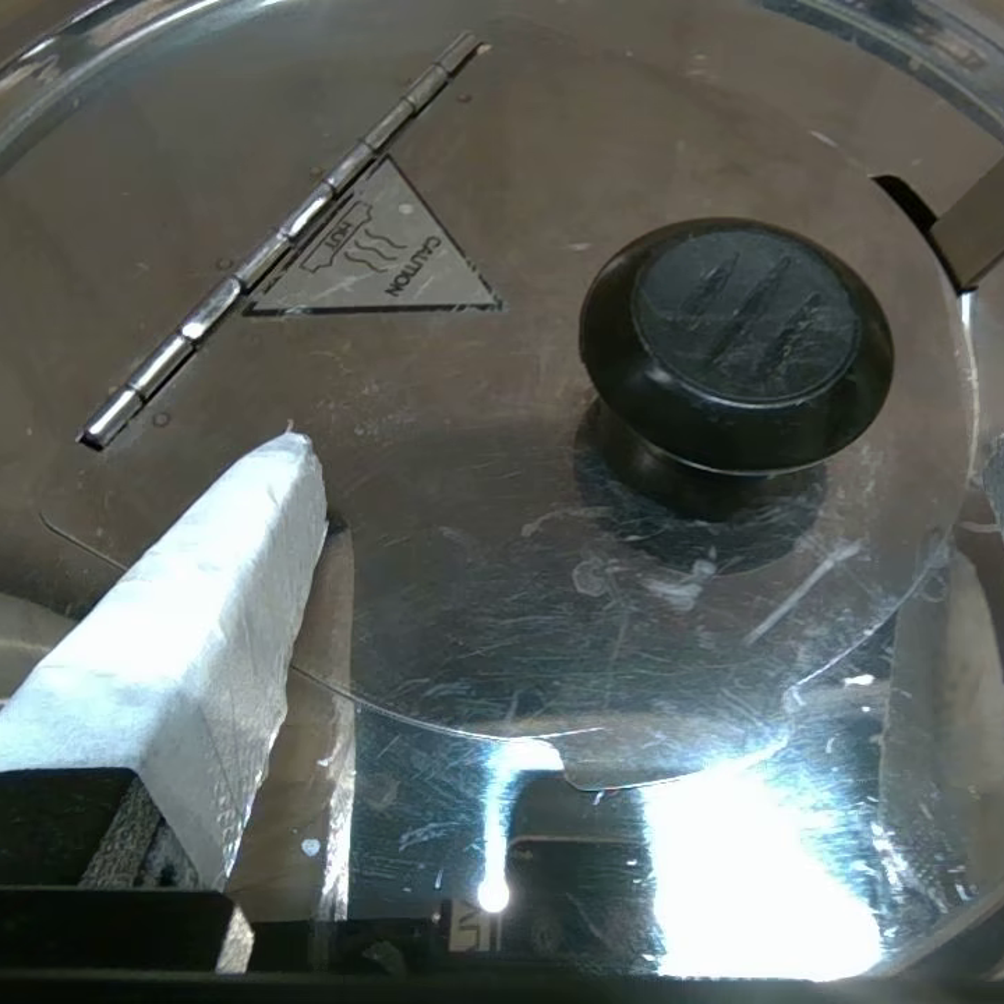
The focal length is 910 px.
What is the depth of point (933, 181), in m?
0.171
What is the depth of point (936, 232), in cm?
16.4
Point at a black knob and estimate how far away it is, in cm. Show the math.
Location: (735, 350)
Endpoints: (596, 277), (873, 416)
Apparent span = √((873 - 596)² + (416 - 277)²) = 310 px
Real span ≈ 4.3 cm
Depth = focal length × real span / apparent span = 910 × 4.3 / 310 = 12.6 cm
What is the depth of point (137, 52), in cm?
18.2
